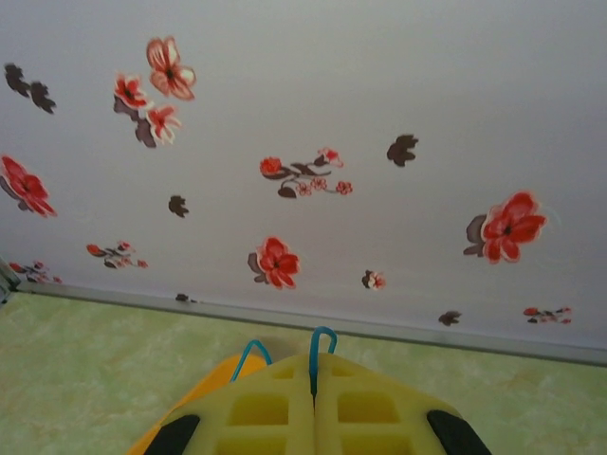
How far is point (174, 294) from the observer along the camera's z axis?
27.98 inches

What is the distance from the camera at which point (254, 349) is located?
605 mm

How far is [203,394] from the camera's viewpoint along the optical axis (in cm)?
50.8

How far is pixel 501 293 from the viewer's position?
0.540 m

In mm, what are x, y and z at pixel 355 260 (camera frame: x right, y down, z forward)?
(73, 48, 553)

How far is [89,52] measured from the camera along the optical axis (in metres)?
0.417

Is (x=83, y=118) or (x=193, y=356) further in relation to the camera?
(x=193, y=356)

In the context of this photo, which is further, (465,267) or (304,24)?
(465,267)

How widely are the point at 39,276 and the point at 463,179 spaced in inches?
32.75

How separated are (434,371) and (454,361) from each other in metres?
0.037

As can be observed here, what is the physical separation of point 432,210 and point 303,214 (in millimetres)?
169

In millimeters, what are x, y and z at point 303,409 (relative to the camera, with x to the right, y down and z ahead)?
(0, 32, 65)

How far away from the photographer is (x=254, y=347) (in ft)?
1.991

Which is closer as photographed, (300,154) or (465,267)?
(300,154)

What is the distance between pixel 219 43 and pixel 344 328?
472 millimetres

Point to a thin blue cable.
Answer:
(314, 352)

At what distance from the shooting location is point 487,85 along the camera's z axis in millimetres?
358

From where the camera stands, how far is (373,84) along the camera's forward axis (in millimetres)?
380
